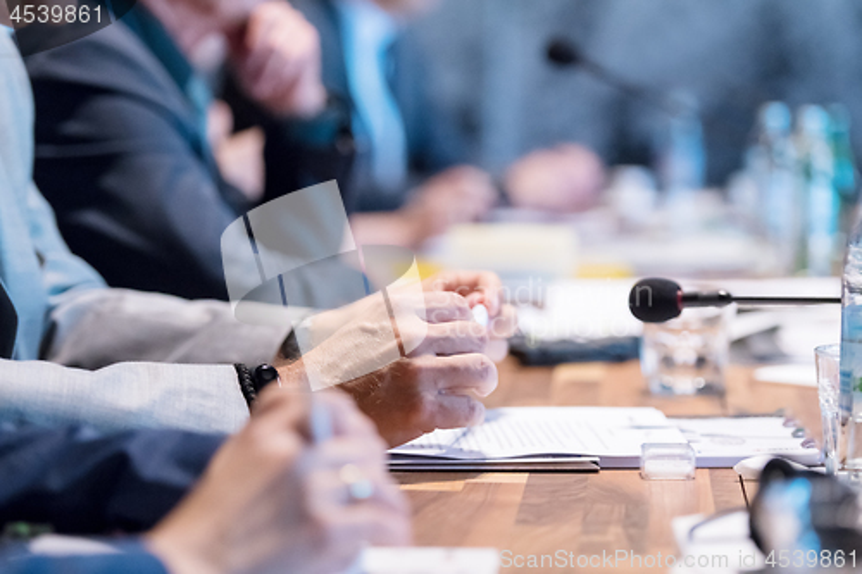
Judging from the image, the glass of water seen at (830, 405) is about 0.093m long.
The grey blazer sleeve seen at (154, 331) appears at a camera distance of 1.187m.
The direct distance between the glass of water seen at (830, 405) and the dark suit jacket seen at (130, 166) works out to 0.839m.
The distance of the gooseneck microphone seen at (676, 300) from the white document seen at (552, 435) is about 0.152m.
